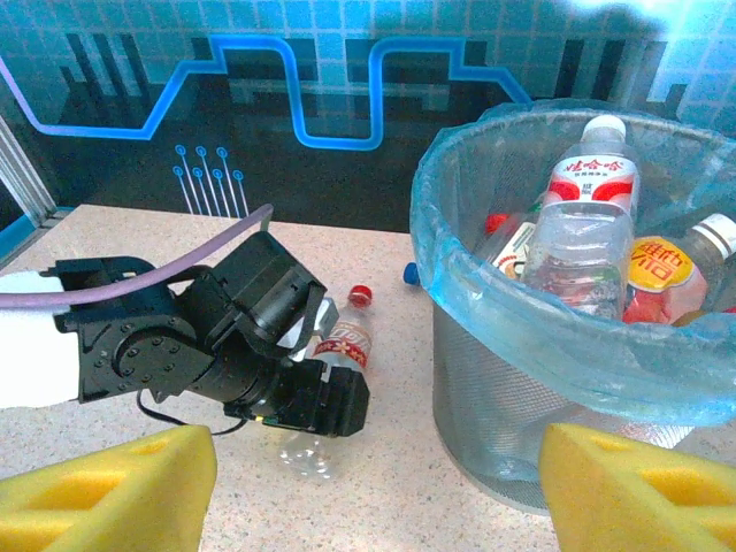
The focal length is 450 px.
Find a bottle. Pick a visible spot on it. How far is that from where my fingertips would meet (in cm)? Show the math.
Where the fingertips would meet: pixel (376, 447), depth ≈ 9.3 cm
Bottle: pixel (583, 232), depth ≈ 29.4 cm
Ahead = object depth - fingertip depth = 29.4 - 9.3 = 20.1 cm
Right of the fingertips ≈ 13.9 cm
Down from the fingertips ≈ -6.6 cm
Straight-line distance = √(ahead² + right² + down²) = √(20.1² + 13.9² + (-6.6)²) = 25.3 cm
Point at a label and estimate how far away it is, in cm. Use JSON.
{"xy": [587, 178], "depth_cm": 30.9}
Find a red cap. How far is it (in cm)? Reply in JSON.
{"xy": [495, 219], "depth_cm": 42.4}
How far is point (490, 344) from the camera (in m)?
0.262
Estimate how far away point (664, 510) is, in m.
0.059
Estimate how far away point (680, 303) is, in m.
0.310
